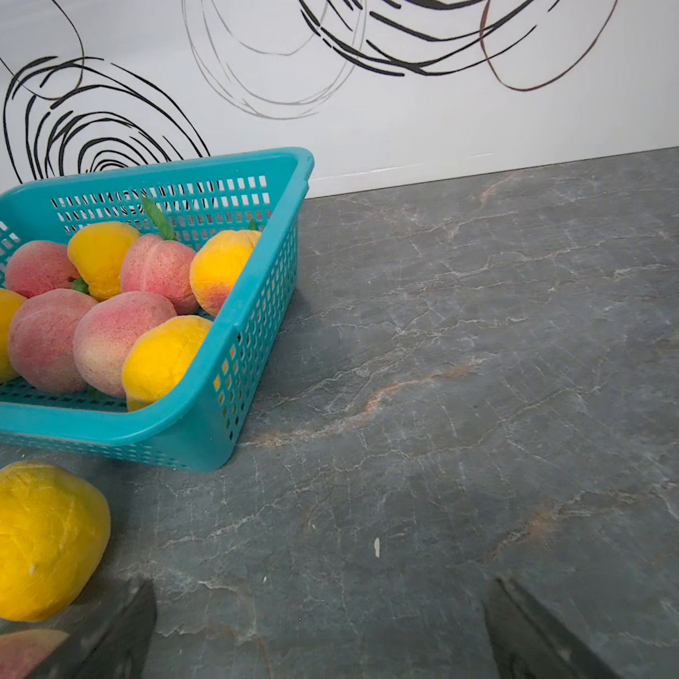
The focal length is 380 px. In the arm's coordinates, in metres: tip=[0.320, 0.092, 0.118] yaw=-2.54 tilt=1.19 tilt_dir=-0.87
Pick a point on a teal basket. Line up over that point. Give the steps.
Teal basket: pixel (262, 177)
Where the gripper would land: (388, 625)
Offset right in the image ~ -0.073 m
Offset up in the image ~ 0.294 m
Image right, in the arm's axes = (cos(yaw), sin(yaw)) = (cos(-2.54), sin(-2.54)) = (-0.824, -0.566)
Image up, in the arm's axes = (-sin(yaw), cos(yaw)) = (0.566, -0.824)
Move = offset right * image right + offset up * image up = -0.073 * (-0.824, -0.566) + 0.294 * (0.566, -0.824) = (0.227, -0.201) m
Goal = tip + move = (0.320, 0.092) + (0.227, -0.201) = (0.547, -0.109) m
Length of the move = sqrt(0.227**2 + (-0.201)**2) = 0.303 m
Already lined up (within 0.02 m)? 0.303 >= 0.02, so no
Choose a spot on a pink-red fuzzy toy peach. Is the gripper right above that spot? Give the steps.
Pink-red fuzzy toy peach: pixel (119, 319)
Where the gripper would land: (388, 625)
Offset right in the image ~ -0.165 m
Offset up in the image ~ 0.158 m
Image right, in the arm's axes = (cos(yaw), sin(yaw)) = (cos(-2.54), sin(-2.54)) = (-0.824, -0.566)
Image up, in the arm's axes = (-sin(yaw), cos(yaw)) = (0.566, -0.824)
Move = offset right * image right + offset up * image up = -0.165 * (-0.824, -0.566) + 0.158 * (0.566, -0.824) = (0.225, -0.037) m
Goal = tip + move = (0.320, 0.092) + (0.225, -0.037) = (0.545, 0.055) m
Length of the move = sqrt(0.225**2 + (-0.037)**2) = 0.228 m
Lined up (within 0.02 m)? 0.228 >= 0.02, so no
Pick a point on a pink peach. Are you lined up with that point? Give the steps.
Pink peach: pixel (157, 260)
Where the gripper would land: (388, 625)
Offset right in the image ~ -0.164 m
Offset up in the image ~ 0.230 m
Image right, in the arm's axes = (cos(yaw), sin(yaw)) = (cos(-2.54), sin(-2.54)) = (-0.824, -0.566)
Image up, in the arm's axes = (-sin(yaw), cos(yaw)) = (0.566, -0.824)
Move = offset right * image right + offset up * image up = -0.164 * (-0.824, -0.566) + 0.230 * (0.566, -0.824) = (0.265, -0.097) m
Goal = tip + move = (0.320, 0.092) + (0.265, -0.097) = (0.585, -0.005) m
Length of the move = sqrt(0.265**2 + (-0.097)**2) = 0.282 m
Lined up (within 0.02 m)? 0.282 >= 0.02, so no
